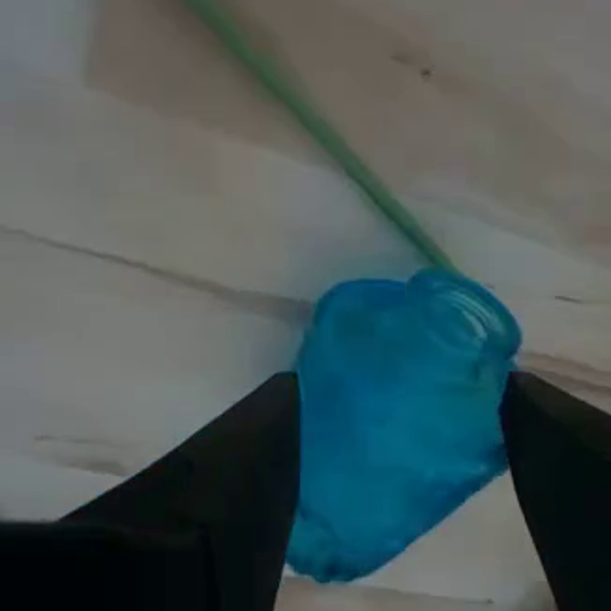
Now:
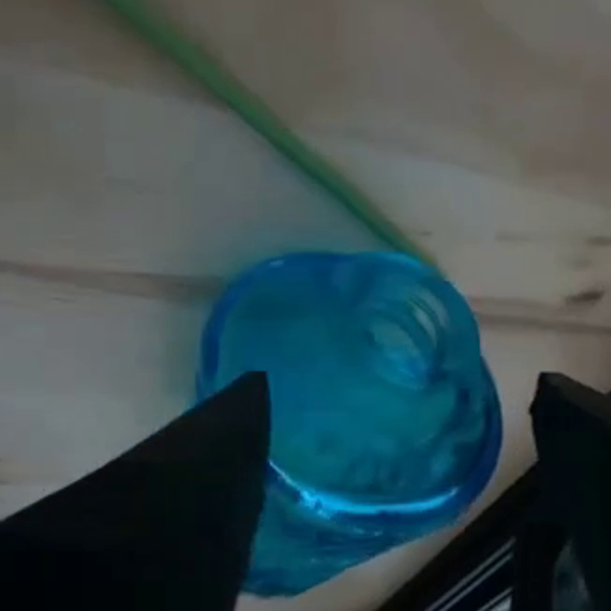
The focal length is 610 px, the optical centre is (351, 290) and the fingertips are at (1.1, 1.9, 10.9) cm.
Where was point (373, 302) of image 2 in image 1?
[432, 303]
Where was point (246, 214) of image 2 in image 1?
[340, 249]
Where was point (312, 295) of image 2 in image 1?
[385, 297]
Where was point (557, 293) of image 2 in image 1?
[609, 358]
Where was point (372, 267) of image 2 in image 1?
[429, 277]
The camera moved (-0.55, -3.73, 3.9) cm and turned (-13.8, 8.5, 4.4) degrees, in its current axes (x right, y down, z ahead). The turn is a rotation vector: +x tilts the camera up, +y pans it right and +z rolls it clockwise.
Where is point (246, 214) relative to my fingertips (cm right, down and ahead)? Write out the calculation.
Same point in image 1: (340, 249)
Lens distortion: small
Without the rotation = (340, 249) rotated by (13.8, -8.5, -4.4) degrees = (236, 99)
Shift in y = 99 - 214 = -115 px
Pixels from centre = 99 - 290 = -191 px
Depth = (focal length * move down - pixels from centre * move ahead) / shift = (610 * (-3.73) - (-191) * 3.9) / (-115) = (-2275.3 - (-744.9)) / (-115) = -1530.4 / (-115) = 13.3 cm
Right of the camera = (x - centre x) * depth / focal length = (246 - 351) * 13.3 / 610 = -2.3 cm
Down from the camera = (y - centre y) * depth / focal length = (214 - 290) * 13.3 / 610 = -1.7 cm
From the fingertips = (right, down, depth) - fingertips = (-2.3, -1.7, 13.3) - (1.1, 1.9, 10.9) = (-3.4, -3.6, 2.4) cm
Between the fingers? no
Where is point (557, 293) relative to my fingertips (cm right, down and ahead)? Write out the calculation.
Same point in image 1: (609, 358)
Lens distortion: small
Without the rotation = (609, 358) rotated by (13.8, -8.5, -4.4) degrees = (507, 195)
Shift in y = 195 - 293 = -98 px
Pixels from centre = 195 - 290 = -95 px
Depth = (focal length * move down - pixels from centre * move ahead) / shift = (610 * (-3.73) - (-95) * 3.9) / (-98) = (-2275.3 - (-370.5)) / (-98) = -1904.8 / (-98) = 19.4 cm
Right of the camera = (x - centre x) * depth / focal length = (557 - 351) * 19.4 / 610 = 6.6 cm
Down from the camera = (y - centre y) * depth / focal length = (293 - 290) * 19.4 / 610 = 0.1 cm
From the fingertips = (right, down, depth) - fingertips = (6.6, 0.1, 19.4) - (1.1, 1.9, 10.9) = (5.5, -1.8, 8.5) cm
Between the fingers? no
